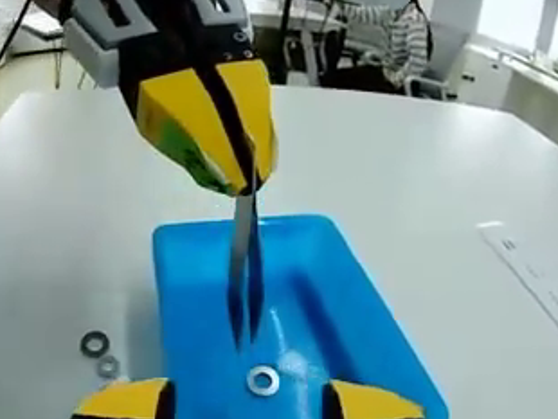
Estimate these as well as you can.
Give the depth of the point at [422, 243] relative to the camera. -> In this image, the depth of the point at [422, 243] is roughly 34.9 centimeters.
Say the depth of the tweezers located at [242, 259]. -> The estimated depth of the tweezers located at [242, 259] from the camera is 14.6 centimeters.
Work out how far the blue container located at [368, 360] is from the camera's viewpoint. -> The blue container located at [368, 360] lies at roughly 20.8 centimeters from the camera.
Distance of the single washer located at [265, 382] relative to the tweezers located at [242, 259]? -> The single washer located at [265, 382] lies at a distance from the tweezers located at [242, 259] of about 10.1 centimeters.
